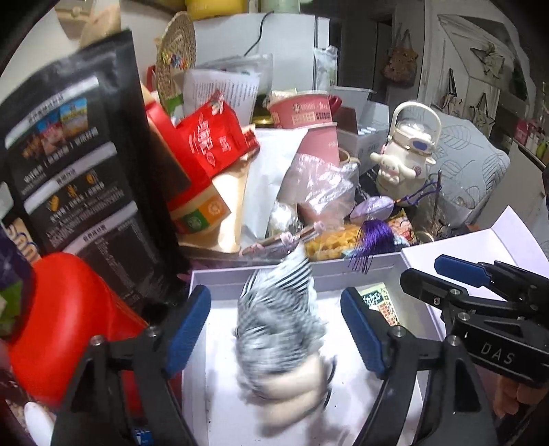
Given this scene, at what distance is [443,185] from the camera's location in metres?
0.42

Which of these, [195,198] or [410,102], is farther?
[410,102]

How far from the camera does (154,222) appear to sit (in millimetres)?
159

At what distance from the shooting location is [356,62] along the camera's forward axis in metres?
2.22

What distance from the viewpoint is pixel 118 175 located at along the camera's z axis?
0.12m

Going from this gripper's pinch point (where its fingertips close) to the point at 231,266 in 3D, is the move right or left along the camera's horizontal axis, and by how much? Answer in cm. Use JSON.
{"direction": "left", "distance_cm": 4.2}

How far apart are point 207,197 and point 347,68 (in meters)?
3.69

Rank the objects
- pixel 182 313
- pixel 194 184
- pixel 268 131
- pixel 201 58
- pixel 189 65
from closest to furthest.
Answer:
1. pixel 182 313
2. pixel 194 184
3. pixel 268 131
4. pixel 189 65
5. pixel 201 58

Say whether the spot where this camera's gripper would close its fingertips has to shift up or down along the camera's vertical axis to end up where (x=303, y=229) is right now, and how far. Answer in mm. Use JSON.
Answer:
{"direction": "up", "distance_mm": 37}

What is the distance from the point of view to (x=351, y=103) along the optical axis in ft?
1.20

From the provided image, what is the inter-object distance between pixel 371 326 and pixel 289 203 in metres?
0.15

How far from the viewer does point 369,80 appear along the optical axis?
2.14 meters

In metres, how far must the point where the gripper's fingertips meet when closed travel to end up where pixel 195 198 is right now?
0.09

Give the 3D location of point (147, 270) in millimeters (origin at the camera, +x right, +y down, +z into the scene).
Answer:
(-113, 35, 163)

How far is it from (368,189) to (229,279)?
1.098 feet

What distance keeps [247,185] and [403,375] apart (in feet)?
0.73

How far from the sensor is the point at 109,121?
0.309 ft

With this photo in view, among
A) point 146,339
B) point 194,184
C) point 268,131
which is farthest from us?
point 268,131

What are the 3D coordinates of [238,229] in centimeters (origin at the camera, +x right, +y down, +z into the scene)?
(-3.6, -0.2, 21.3)

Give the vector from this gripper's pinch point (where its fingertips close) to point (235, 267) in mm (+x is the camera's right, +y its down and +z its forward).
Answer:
(-37, 0, 76)

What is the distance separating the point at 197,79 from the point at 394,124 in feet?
1.10

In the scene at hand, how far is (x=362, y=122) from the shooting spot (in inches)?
17.79

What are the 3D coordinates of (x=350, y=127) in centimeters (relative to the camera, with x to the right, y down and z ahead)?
(13.9, -18.9, 32.9)

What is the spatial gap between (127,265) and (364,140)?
0.42 m

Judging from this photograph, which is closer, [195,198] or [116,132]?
[116,132]

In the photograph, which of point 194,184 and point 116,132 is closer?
point 116,132

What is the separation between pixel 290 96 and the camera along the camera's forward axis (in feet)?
0.70
